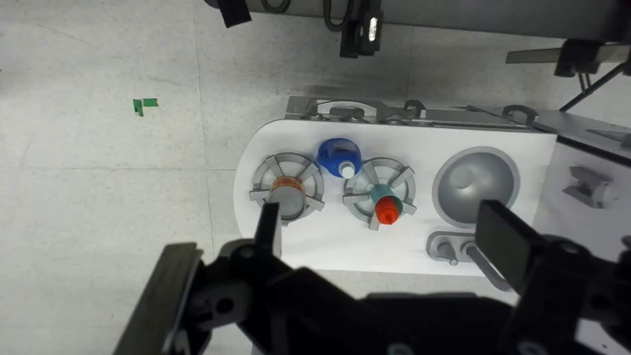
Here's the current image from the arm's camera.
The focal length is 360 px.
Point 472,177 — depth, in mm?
725 mm

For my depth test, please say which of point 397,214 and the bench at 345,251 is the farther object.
the bench at 345,251

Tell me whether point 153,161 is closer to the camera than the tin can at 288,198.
no

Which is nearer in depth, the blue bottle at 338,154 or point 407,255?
the blue bottle at 338,154

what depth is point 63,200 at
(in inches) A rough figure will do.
46 in

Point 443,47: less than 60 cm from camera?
no

